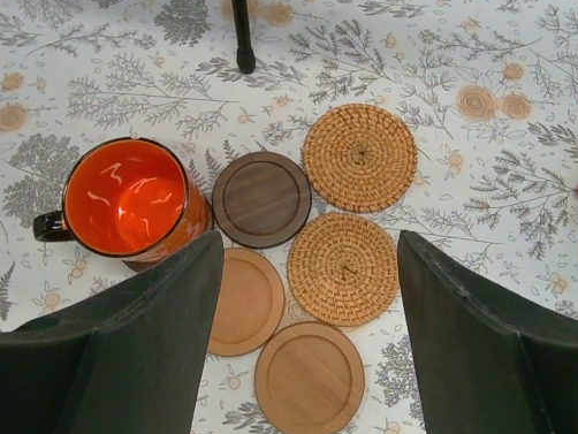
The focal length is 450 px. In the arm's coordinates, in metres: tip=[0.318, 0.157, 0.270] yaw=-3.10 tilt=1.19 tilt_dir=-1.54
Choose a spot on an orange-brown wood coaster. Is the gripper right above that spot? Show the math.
Orange-brown wood coaster: at (360, 155)
Spot straight below the gripper: (310, 297)
Offset right in the image ≈ 0.047 m
Offset up in the image ≈ 0.129 m
Image right, in the arm's axes = (cos(yaw), sin(yaw)) = (cos(-3.10), sin(-3.10)) = (-0.999, -0.042)
Image up, in the arm's axes = (-sin(yaw), cos(yaw)) = (0.042, -0.999)
Move = offset right × image right + offset up × image up = 0.047 × (-0.999, -0.042) + 0.129 × (0.042, -0.999) = (-0.042, -0.131) m
Goal = tip + move = (0.318, 0.157) + (-0.042, -0.131) = (0.276, 0.026) m
Distance to move = √((-0.042)² + (-0.131)²) = 0.138 m
Lined up (within 0.02 m)? 0.138 ≥ 0.02, so no
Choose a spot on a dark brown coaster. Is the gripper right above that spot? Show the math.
Dark brown coaster: at (260, 198)
Spot straight below the gripper: (310, 297)
Offset right in the image ≈ -0.044 m
Offset up in the image ≈ 0.087 m
Image right, in the arm's axes = (cos(yaw), sin(yaw)) = (cos(-3.10), sin(-3.10)) = (-0.999, -0.042)
Image up, in the arm's axes = (-sin(yaw), cos(yaw)) = (0.042, -0.999)
Move = offset right × image right + offset up × image up = -0.044 × (-0.999, -0.042) + 0.087 × (0.042, -0.999) = (0.048, -0.085) m
Goal = tip + move = (0.318, 0.157) + (0.048, -0.085) = (0.366, 0.072) m
Distance to move = √(0.048² + (-0.085)²) = 0.098 m
Lined up (within 0.02 m)? 0.098 ≥ 0.02, so no
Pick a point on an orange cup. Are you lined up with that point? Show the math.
Orange cup: at (135, 207)
Spot straight below the gripper: (310, 297)
Offset right in the image ≈ -0.151 m
Offset up in the image ≈ 0.074 m
Image right, in the arm's axes = (cos(yaw), sin(yaw)) = (cos(-3.10), sin(-3.10)) = (-0.999, -0.042)
Image up, in the arm's axes = (-sin(yaw), cos(yaw)) = (0.042, -0.999)
Move = offset right × image right + offset up × image up = -0.151 × (-0.999, -0.042) + 0.074 × (0.042, -0.999) = (0.154, -0.068) m
Goal = tip + move = (0.318, 0.157) + (0.154, -0.068) = (0.472, 0.089) m
Distance to move = √(0.154² + (-0.068)²) = 0.168 m
Lined up (within 0.02 m)? 0.168 ≥ 0.02, so no
